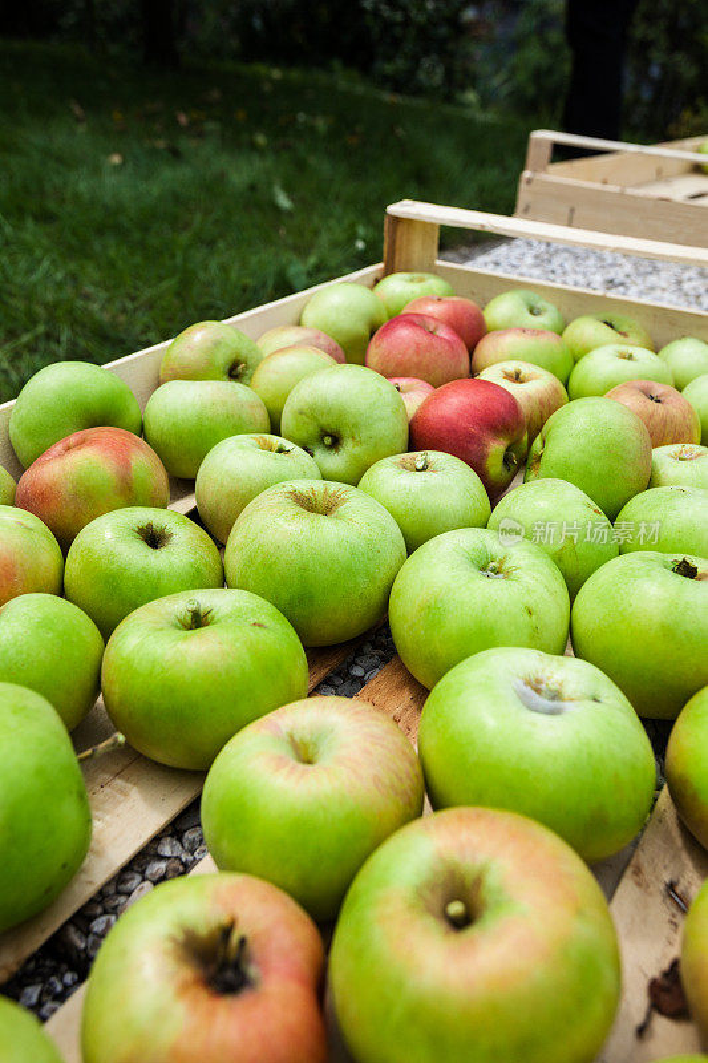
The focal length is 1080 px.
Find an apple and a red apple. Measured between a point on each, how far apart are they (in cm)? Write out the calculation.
Apple: pixel (541, 747), depth ≈ 36.1 cm
Red apple: pixel (92, 480), depth ≈ 50.5 cm
Gap across the image ≈ 20.9 cm
Depth gap = 50.5 − 36.1 = 14.4 cm
Distance = √(gap across the image² + depth gap²) = √(20.9² + 14.4²) = 25.4 cm
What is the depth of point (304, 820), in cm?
34.6
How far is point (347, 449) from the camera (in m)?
0.572
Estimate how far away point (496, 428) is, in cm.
57.5
